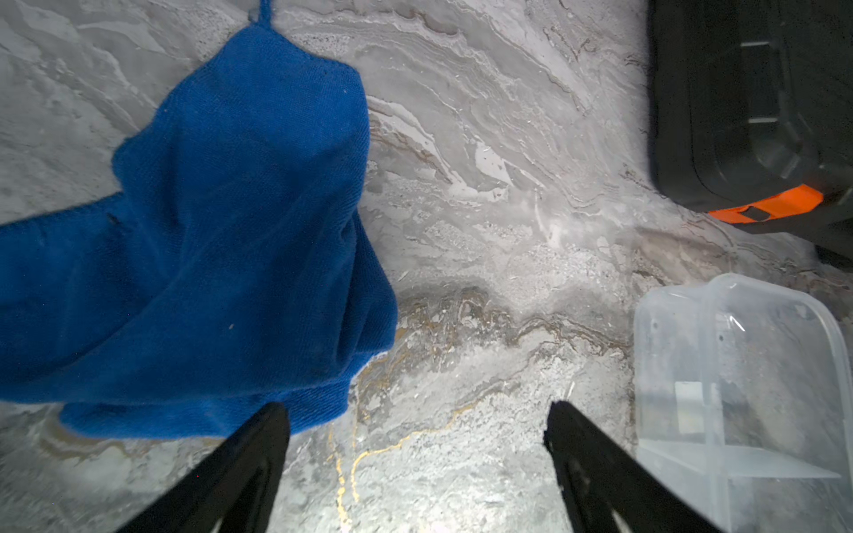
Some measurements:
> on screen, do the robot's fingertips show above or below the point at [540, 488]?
Above.
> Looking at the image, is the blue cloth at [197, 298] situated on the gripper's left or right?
Left.
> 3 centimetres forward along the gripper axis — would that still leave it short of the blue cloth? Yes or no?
Yes.
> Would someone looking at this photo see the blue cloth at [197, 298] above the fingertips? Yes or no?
Yes.
